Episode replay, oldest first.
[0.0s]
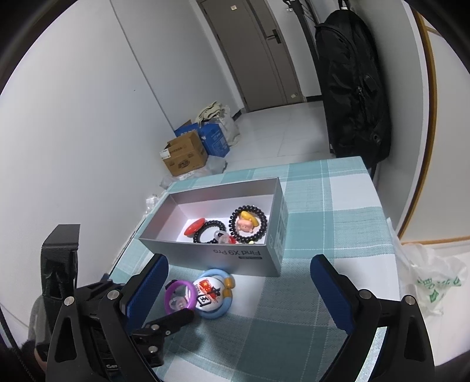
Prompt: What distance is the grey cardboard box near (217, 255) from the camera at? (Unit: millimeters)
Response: 177 millimeters.

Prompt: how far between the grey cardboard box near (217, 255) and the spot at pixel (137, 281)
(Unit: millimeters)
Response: 108 millimeters.

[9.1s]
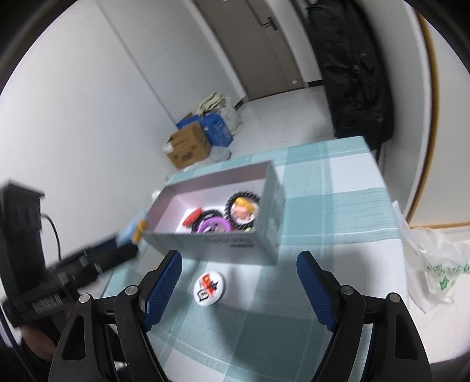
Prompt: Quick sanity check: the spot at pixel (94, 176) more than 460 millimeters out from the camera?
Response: Yes.

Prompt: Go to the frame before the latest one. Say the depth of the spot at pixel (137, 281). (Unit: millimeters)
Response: 74 millimeters.

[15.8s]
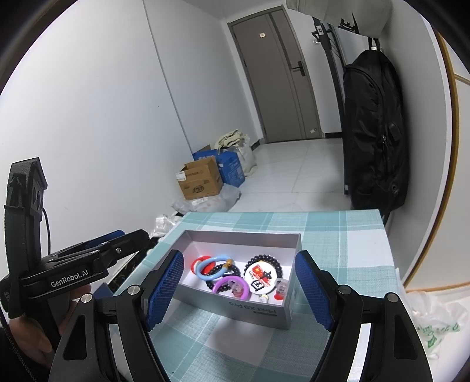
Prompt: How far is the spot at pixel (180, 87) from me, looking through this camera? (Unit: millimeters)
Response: 1203 millimeters.

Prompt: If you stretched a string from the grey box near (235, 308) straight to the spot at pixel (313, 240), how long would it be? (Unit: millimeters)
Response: 165 millimeters.

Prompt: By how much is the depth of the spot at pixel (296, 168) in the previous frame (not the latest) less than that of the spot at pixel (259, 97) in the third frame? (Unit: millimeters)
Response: 1907 millimeters.

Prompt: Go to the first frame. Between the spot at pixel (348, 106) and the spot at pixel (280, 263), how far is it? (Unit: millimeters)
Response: 376 millimeters.

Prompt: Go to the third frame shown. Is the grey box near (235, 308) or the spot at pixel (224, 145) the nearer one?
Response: The grey box near (235, 308).

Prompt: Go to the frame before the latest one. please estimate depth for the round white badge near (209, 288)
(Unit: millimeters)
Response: 178 millimeters.

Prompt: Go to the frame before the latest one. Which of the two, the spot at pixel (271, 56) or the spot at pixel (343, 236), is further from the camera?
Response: The spot at pixel (271, 56).

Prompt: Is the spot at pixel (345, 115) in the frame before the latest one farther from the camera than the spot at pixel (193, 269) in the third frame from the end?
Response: Yes.

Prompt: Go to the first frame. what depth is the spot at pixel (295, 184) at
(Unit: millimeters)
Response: 282 millimeters.

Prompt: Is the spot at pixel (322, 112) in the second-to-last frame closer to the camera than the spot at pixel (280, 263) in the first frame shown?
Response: No.

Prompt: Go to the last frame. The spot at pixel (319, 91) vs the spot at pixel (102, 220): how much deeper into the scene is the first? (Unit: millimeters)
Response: 983 millimeters.

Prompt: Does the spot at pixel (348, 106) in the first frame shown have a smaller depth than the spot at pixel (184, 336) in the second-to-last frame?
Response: No.

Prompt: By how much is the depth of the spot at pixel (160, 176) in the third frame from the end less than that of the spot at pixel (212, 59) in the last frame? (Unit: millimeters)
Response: 302 millimeters.

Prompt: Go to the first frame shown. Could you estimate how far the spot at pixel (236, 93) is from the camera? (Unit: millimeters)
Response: 2173 millimeters.

